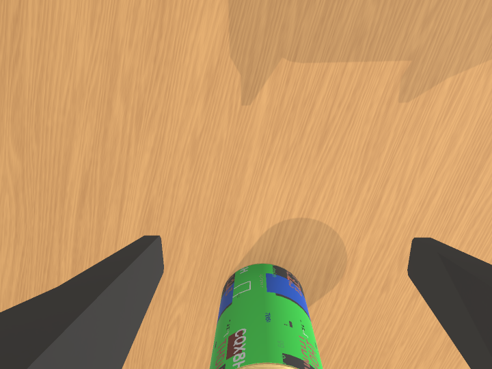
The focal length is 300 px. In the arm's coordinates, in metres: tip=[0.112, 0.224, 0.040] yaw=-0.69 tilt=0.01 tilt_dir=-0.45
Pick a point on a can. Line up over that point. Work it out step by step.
Can: pixel (264, 322)
Spot straight below the gripper: (268, 173)
Gap right in the image: about -0.005 m
Gap up in the image: about -0.079 m
Image right, in the arm's axes = (cos(yaw), sin(yaw)) = (cos(-0.69), sin(-0.69)) = (0.771, -0.637)
Image up, in the arm's axes = (-sin(yaw), cos(yaw)) = (0.637, 0.771)
Move = gap right * image right + gap up * image up = -0.005 * (0.771, -0.637) + (-0.079) * (0.637, 0.771) = (-0.054, -0.058) m
New position = tip + move = (0.112, 0.224) + (-0.054, -0.058) = (0.058, 0.166) m
Distance to move = sqrt((-0.054)^2 + (-0.058)^2) = 0.079 m
Lined up already (within 0.02 m)? 0.079 >= 0.02, so no
